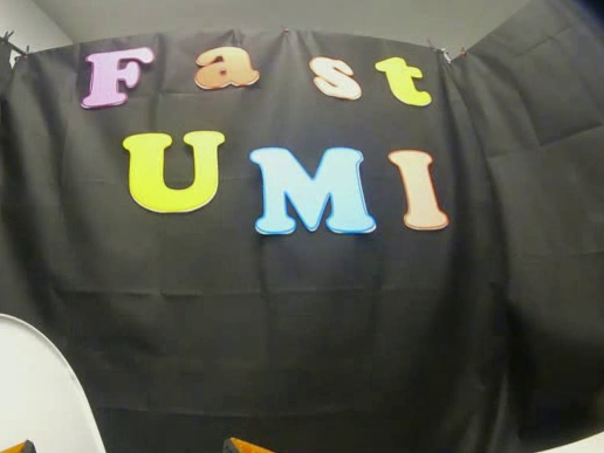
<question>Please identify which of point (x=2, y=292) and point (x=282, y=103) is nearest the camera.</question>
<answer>point (x=2, y=292)</answer>
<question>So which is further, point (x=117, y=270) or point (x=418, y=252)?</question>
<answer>point (x=418, y=252)</answer>
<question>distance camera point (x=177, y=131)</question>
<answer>117.6 cm</answer>
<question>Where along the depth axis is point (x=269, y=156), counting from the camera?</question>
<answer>119.2 cm</answer>
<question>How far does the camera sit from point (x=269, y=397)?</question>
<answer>99.3 cm</answer>
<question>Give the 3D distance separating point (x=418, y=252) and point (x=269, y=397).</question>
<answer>66.9 cm</answer>
